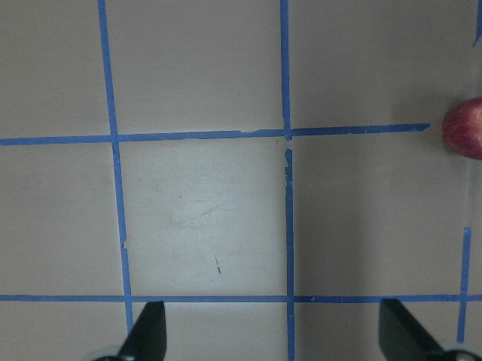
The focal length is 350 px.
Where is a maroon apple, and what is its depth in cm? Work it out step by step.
Pixel: (462, 124)
Edges: (462, 104), (462, 154)
Size in the image = 154 − 104 = 50 px
Actual size ≈ 6.0 cm
Distance = focal length × actual size ÷ size in the image = 350 × 6.0 ÷ 50 = 42.0 cm
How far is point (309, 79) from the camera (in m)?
0.452
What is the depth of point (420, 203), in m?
0.469
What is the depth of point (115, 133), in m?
0.479
